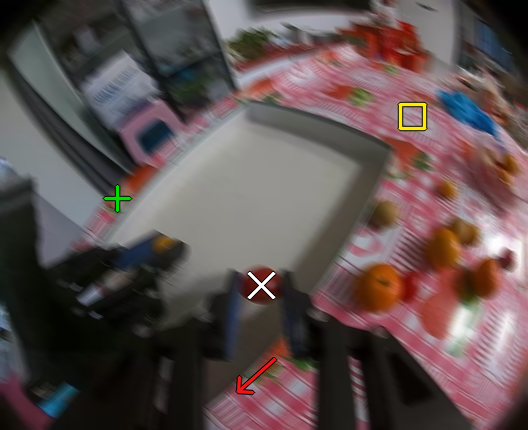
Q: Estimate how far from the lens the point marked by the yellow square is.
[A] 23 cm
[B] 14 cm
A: [A] 23 cm
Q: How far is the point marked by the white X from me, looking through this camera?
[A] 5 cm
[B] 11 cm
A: [B] 11 cm
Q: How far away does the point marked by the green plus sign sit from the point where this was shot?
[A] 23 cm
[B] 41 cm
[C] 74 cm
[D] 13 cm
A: [A] 23 cm
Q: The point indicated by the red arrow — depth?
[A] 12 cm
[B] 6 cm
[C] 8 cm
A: [A] 12 cm
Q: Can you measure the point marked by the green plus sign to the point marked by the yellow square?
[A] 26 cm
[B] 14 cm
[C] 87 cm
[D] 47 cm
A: [D] 47 cm
